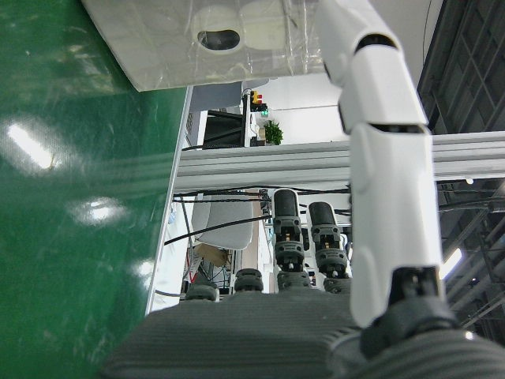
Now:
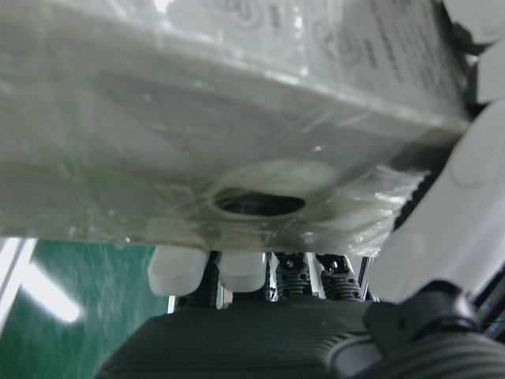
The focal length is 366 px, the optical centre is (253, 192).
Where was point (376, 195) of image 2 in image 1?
out of view
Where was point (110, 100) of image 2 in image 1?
out of view
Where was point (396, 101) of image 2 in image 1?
out of view
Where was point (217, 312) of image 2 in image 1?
on the gripper
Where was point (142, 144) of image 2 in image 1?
out of view
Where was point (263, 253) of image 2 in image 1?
out of view
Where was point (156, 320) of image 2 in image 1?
on the gripper
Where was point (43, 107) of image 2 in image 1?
out of view
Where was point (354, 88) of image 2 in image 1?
out of view
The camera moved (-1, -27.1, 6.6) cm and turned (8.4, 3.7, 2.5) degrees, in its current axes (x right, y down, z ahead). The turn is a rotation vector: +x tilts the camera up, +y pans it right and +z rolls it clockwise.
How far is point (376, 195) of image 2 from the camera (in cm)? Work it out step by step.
In image 1: out of view, so can't triangulate
Depth: about 9.7 cm
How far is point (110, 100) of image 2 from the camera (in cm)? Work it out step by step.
In image 1: out of view, so can't triangulate
Depth: about 6.2 cm
